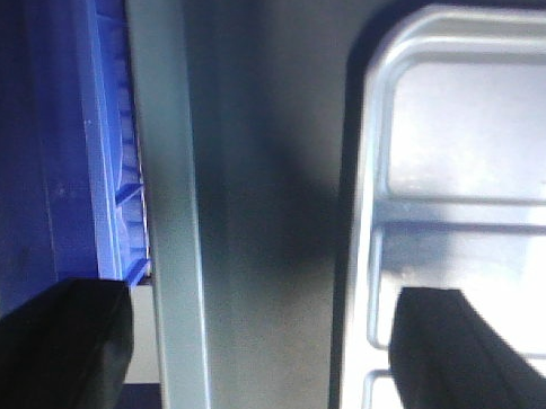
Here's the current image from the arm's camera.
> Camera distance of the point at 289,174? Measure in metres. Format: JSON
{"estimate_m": 0.14}
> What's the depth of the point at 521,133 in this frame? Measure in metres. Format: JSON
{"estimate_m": 0.14}
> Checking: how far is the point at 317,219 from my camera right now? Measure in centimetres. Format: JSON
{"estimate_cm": 14}
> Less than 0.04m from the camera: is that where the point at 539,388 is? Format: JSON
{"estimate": false}
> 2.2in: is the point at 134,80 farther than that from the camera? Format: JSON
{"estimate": true}
